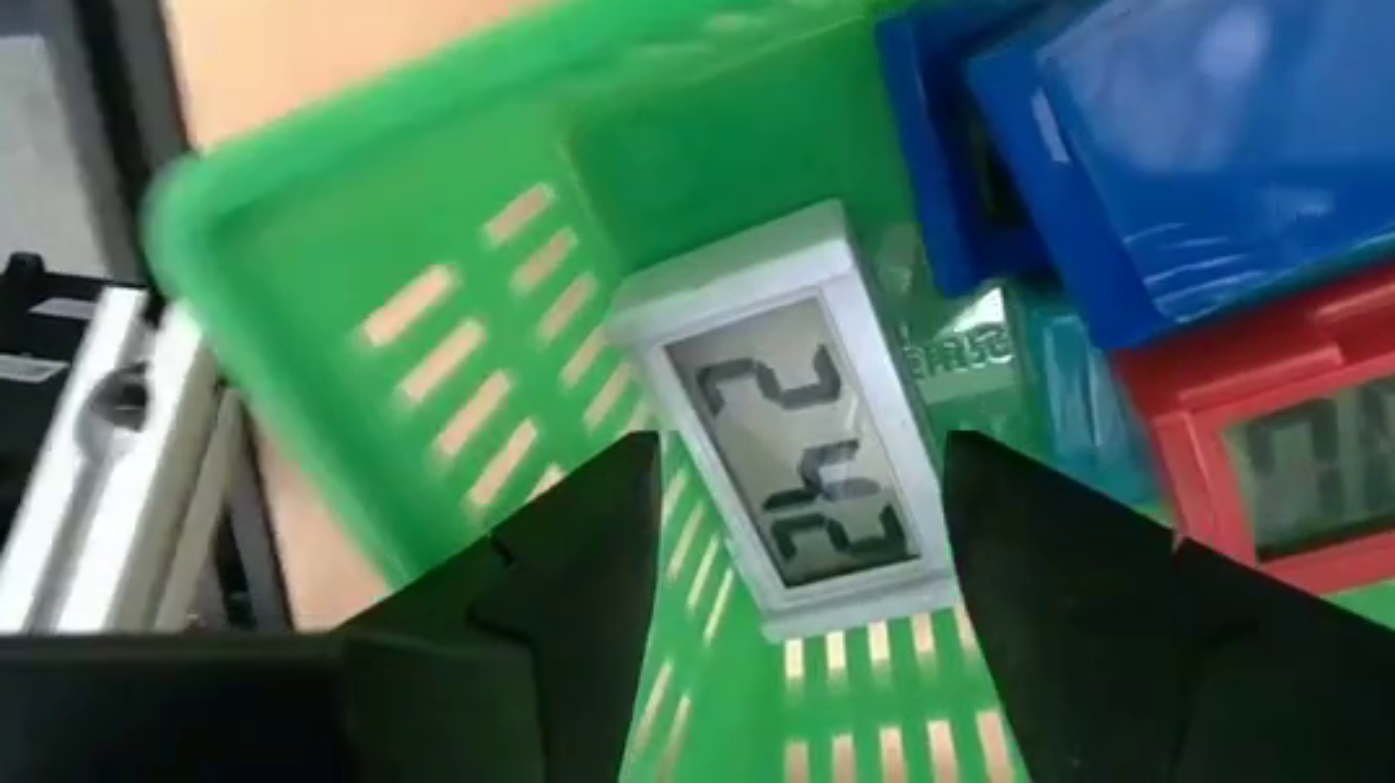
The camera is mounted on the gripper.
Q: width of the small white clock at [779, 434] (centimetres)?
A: 3.0 cm or so.
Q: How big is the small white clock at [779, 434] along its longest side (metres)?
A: About 0.059 m, I think.
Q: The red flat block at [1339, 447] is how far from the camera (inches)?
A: It's about 3.5 in away.
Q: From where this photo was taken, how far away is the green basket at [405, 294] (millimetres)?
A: 79 mm or so.
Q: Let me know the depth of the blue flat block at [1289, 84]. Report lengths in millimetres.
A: Somewhere near 72 mm.
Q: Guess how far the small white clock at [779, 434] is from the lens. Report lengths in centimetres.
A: It's about 11.2 cm away.
